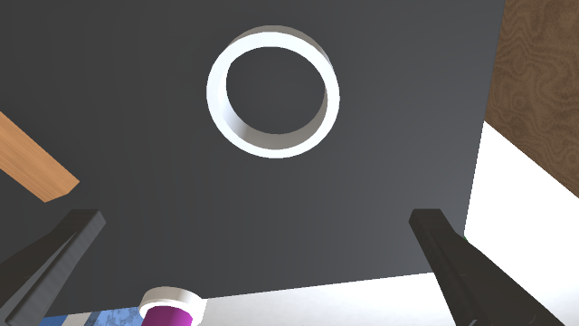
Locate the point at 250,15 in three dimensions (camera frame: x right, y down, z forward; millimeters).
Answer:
(-26, -97, 178)

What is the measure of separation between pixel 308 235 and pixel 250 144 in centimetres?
14.8

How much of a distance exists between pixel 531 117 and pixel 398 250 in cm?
34.7

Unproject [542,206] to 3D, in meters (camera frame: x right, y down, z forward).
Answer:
(1.214, 0.206, 1.294)

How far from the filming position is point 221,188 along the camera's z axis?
0.27m

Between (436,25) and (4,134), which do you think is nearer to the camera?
(436,25)

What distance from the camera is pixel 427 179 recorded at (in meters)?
0.26

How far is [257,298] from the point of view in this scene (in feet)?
6.13

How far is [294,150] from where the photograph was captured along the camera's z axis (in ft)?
0.69

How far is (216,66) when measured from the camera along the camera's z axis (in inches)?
6.84

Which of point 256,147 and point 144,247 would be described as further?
point 144,247

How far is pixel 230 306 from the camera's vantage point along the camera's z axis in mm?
1944

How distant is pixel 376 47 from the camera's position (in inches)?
7.37

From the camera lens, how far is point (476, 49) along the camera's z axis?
0.611 feet

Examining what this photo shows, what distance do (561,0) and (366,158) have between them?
0.37m

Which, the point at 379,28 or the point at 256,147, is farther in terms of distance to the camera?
the point at 256,147

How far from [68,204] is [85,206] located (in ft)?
0.06
